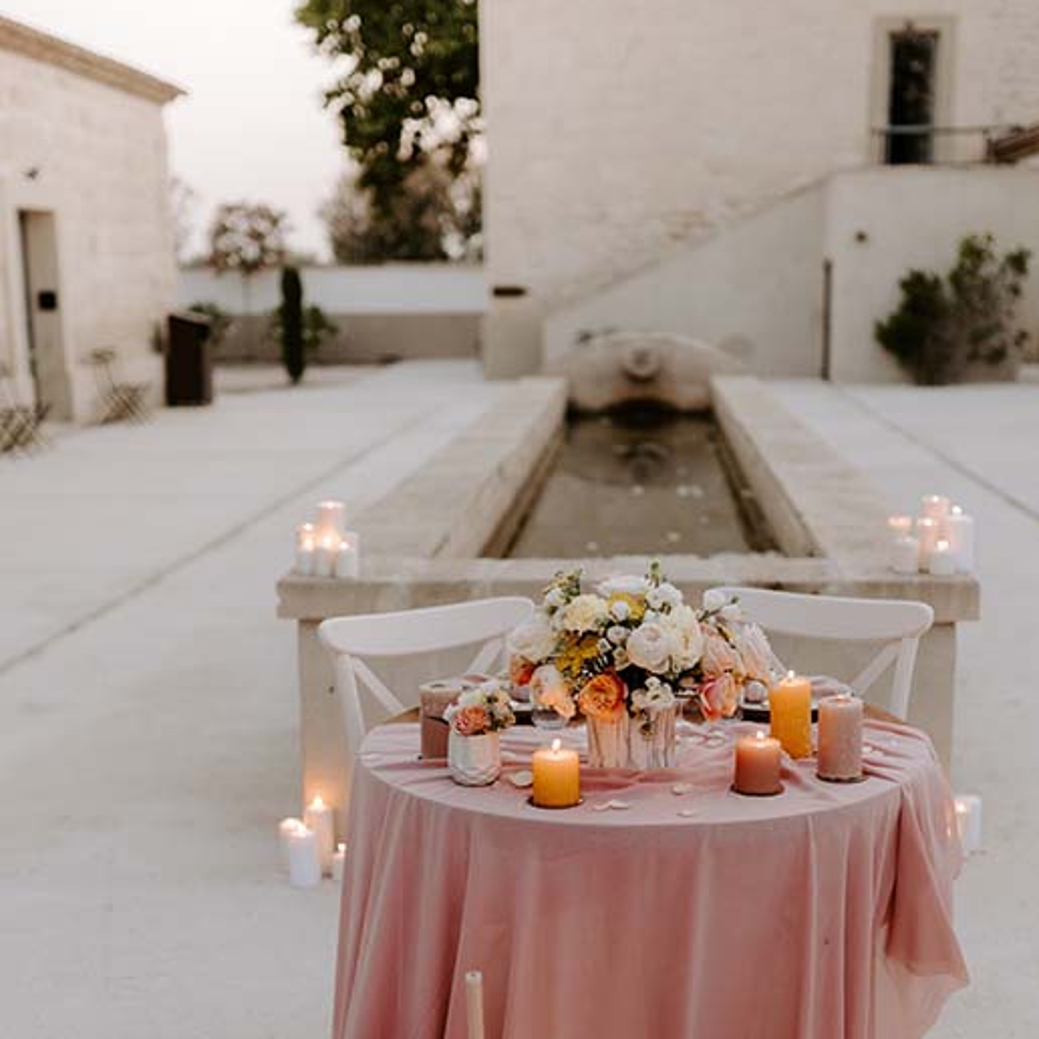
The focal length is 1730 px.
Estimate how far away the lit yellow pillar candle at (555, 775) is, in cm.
285.5
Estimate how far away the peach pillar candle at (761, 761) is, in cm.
295.5
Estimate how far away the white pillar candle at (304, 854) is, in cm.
462.5
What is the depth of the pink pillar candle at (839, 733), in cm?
303.7
